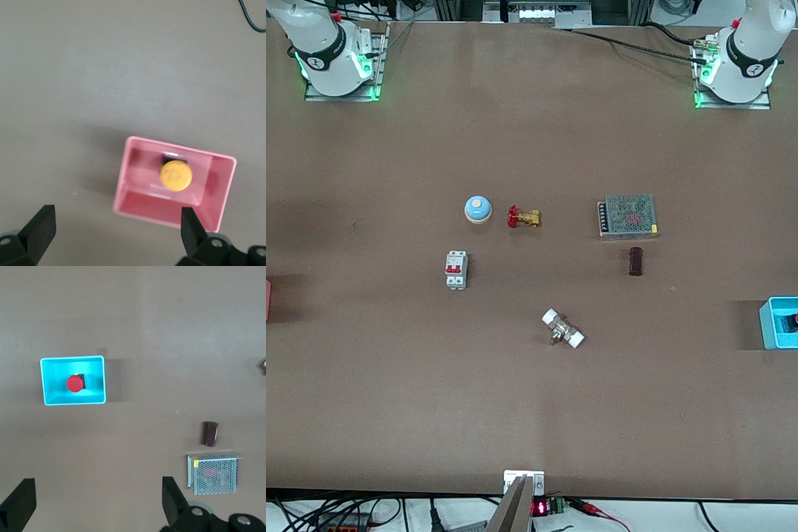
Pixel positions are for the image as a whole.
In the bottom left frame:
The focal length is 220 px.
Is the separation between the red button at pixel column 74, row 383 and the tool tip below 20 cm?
no

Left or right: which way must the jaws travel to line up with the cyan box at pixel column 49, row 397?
Easy: left.

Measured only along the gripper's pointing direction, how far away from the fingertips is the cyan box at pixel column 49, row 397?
Roughly 35 cm.

